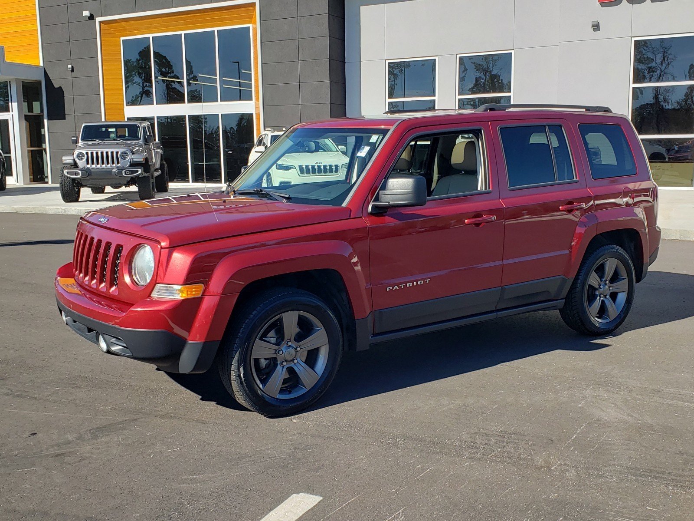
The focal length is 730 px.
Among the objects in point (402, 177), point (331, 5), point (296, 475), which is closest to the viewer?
point (296, 475)

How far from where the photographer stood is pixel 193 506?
11.0 ft

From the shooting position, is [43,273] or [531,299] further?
[43,273]

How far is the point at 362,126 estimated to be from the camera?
17.2 feet

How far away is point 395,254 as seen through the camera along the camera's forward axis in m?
4.81

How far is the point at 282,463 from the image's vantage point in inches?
150

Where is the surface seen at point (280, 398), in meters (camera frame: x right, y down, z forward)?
(-0.41, 0.84, 4.45)

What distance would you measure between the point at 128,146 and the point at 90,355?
13981 mm

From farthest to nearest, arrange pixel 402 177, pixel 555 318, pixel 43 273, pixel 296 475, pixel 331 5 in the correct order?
1. pixel 331 5
2. pixel 43 273
3. pixel 555 318
4. pixel 402 177
5. pixel 296 475

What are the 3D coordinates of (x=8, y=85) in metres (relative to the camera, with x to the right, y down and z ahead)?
(-12.93, -6.70, 27.89)

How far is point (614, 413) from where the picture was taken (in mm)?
4492

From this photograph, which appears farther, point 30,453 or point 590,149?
point 590,149

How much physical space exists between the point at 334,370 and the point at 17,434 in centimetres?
188

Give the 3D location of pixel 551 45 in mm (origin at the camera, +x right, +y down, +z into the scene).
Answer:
(5822, -6118, 20797)

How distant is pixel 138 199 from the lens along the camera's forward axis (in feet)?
68.4

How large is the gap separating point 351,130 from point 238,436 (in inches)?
92.4

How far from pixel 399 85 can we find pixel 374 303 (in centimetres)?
1936

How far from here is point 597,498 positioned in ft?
11.2

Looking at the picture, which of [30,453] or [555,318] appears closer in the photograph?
[30,453]

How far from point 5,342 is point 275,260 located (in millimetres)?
3119

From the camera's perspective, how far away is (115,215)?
4.75 metres

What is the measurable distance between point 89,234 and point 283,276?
133 centimetres

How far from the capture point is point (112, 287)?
4383mm
